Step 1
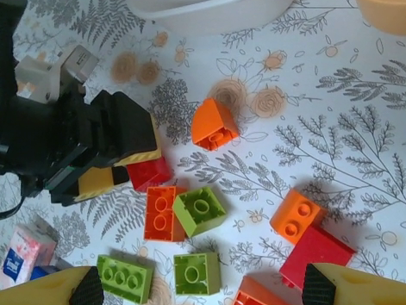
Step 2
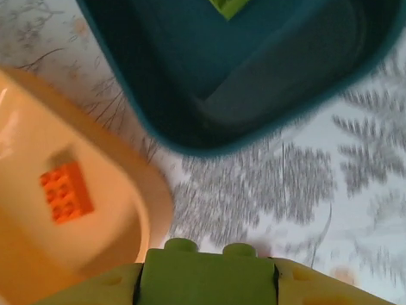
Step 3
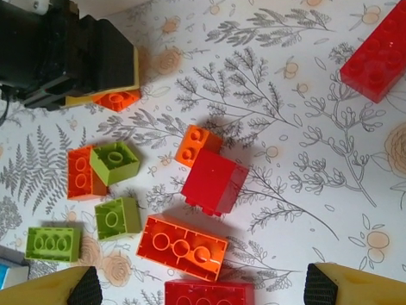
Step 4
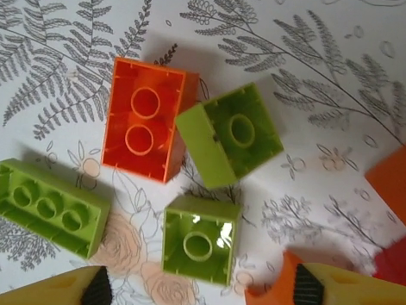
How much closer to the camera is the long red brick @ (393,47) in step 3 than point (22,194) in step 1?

53 mm.

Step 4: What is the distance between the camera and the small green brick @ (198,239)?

151 mm.

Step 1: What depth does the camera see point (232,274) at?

275 mm.

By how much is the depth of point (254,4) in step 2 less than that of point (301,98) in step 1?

37 mm.

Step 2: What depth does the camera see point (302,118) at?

239 mm.

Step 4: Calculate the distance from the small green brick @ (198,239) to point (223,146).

49 mm.

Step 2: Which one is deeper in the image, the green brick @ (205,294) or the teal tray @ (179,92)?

The teal tray.

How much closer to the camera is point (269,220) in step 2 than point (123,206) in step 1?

95 mm.

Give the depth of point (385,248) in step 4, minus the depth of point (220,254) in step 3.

-100 mm.

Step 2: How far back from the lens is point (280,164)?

247 mm.

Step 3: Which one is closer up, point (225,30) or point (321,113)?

Point (321,113).

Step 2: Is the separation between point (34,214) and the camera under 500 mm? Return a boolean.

True

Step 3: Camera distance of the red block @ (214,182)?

244 mm.

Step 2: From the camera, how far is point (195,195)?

273 mm.

